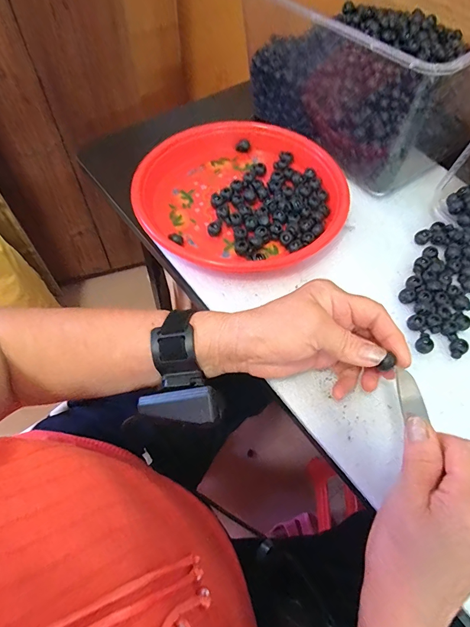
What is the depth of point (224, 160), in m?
0.408
